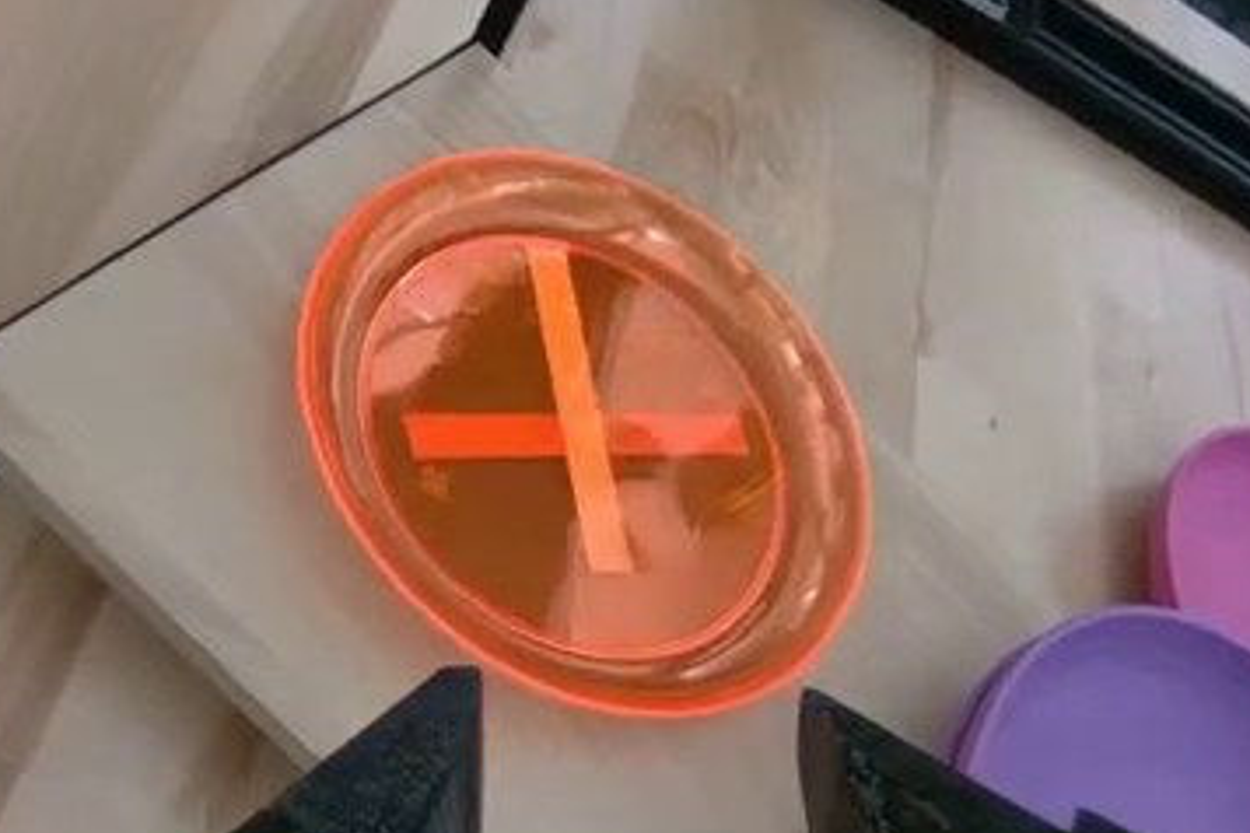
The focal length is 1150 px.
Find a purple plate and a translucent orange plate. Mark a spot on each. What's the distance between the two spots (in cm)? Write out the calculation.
Purple plate: at (1146, 729), depth ≈ 31.2 cm
Translucent orange plate: at (586, 432), depth ≈ 29.2 cm
Difference in the image plane ≈ 17.5 cm
Depth difference = 31.2 - 29.2 = 2.0 cm
Distance = sqrt(difference in the image plane^2 + depth difference^2) = sqrt(17.5^2 + 2.0^2) = 17.6 cm
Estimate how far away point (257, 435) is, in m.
0.255
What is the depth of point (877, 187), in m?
0.472
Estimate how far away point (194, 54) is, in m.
0.353
